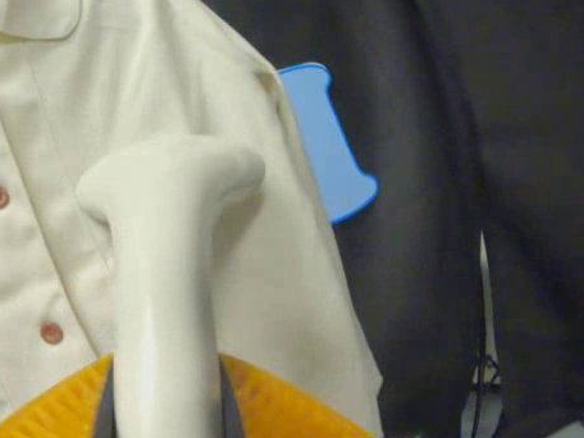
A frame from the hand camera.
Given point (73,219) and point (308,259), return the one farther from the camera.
point (308,259)
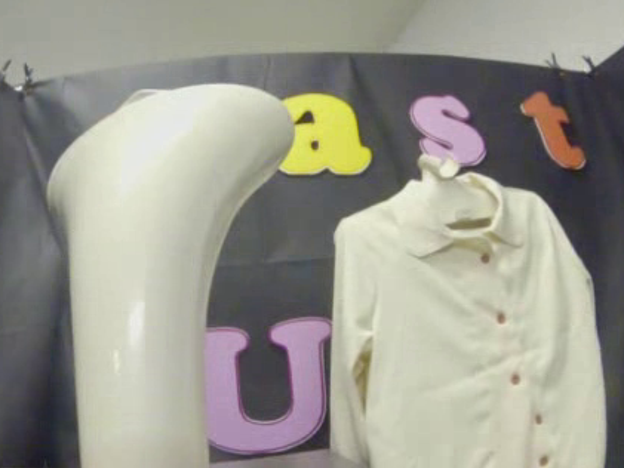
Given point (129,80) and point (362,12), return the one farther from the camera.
point (362,12)
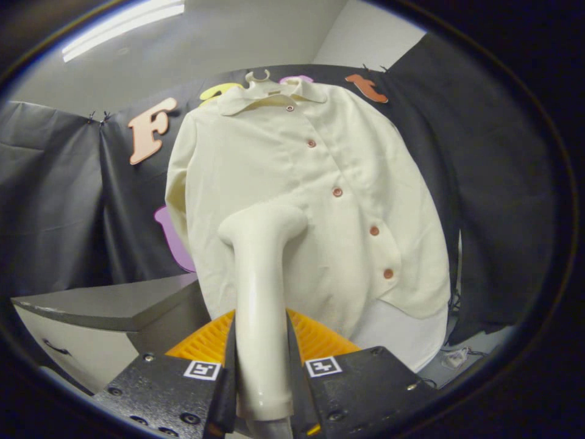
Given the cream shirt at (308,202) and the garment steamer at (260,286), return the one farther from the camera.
the cream shirt
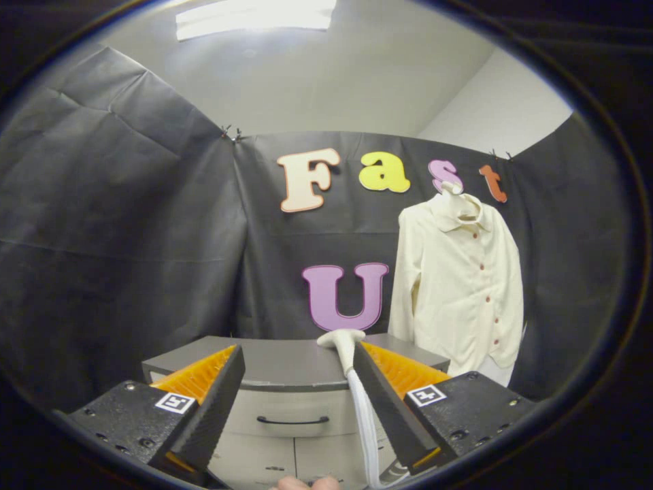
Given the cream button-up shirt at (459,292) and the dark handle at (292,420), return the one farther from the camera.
the cream button-up shirt
